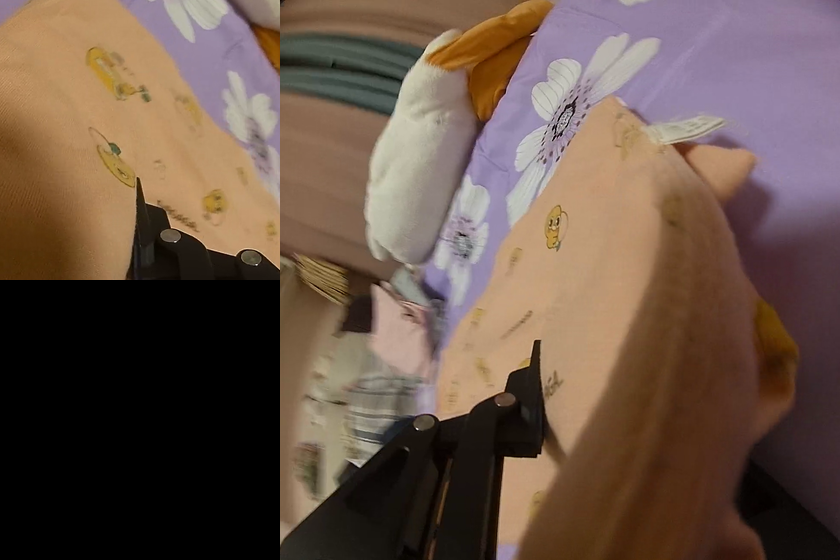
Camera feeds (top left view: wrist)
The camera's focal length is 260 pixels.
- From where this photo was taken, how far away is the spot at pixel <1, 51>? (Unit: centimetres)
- I'd say 9.7 centimetres.
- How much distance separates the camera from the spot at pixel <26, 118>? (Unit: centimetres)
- About 9.0 centimetres from the camera.
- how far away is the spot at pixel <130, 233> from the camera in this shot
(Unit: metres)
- 0.090 metres, roughly.
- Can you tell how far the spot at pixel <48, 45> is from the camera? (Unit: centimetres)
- I'd say 12.0 centimetres.
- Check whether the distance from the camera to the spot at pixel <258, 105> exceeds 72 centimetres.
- No.
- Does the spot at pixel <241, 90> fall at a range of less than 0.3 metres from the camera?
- No.
